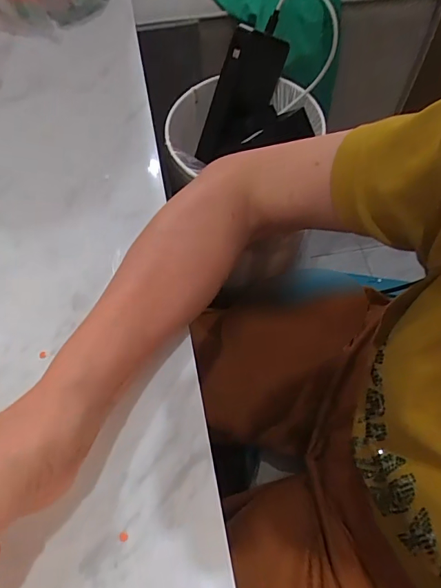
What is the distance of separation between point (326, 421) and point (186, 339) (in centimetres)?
24.8

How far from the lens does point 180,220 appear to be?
321mm

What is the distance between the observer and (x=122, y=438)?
0.987ft

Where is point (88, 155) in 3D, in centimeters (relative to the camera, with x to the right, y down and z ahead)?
(-12.3, -12.8, 41.6)

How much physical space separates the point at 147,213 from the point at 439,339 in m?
0.25

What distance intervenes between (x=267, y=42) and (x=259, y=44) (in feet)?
0.03

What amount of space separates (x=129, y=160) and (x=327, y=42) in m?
0.46

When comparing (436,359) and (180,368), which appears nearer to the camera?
(436,359)

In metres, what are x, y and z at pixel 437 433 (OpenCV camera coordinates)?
(0.138, 0.089, 0.285)

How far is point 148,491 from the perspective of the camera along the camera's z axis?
0.29 metres

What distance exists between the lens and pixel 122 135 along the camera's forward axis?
430mm

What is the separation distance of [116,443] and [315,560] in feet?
0.91

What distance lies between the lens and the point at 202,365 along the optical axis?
525 mm

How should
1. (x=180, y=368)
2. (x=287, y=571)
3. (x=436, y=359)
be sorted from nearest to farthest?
(x=436, y=359), (x=180, y=368), (x=287, y=571)

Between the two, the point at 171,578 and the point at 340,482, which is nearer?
the point at 171,578

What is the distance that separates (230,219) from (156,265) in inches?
2.78

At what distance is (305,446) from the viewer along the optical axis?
1.709 ft

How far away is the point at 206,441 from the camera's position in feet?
0.99

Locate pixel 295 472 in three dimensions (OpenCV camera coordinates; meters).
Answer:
(0.091, 0.218, 0.547)

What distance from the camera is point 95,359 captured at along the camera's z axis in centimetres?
24.7

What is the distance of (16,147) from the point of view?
1.370 feet

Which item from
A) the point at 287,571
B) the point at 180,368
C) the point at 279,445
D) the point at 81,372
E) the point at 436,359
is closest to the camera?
the point at 81,372

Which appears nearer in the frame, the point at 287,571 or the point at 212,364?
the point at 287,571
